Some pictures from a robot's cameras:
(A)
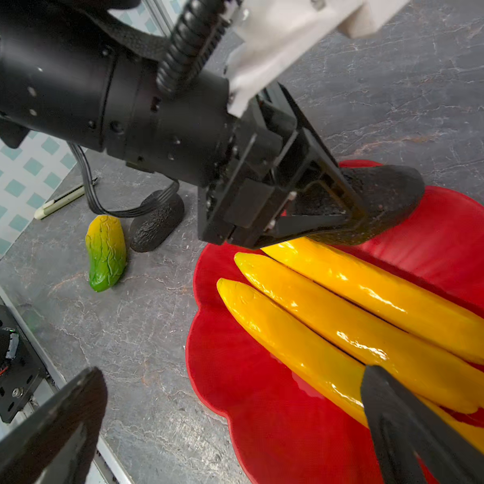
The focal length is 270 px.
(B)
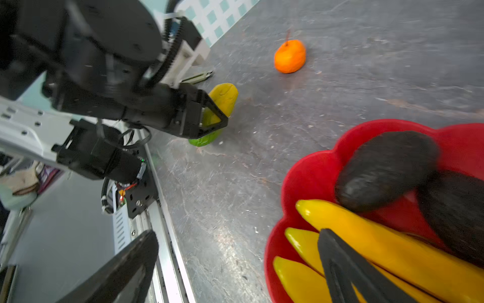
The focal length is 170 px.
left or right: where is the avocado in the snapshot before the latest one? Left
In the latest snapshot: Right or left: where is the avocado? Right
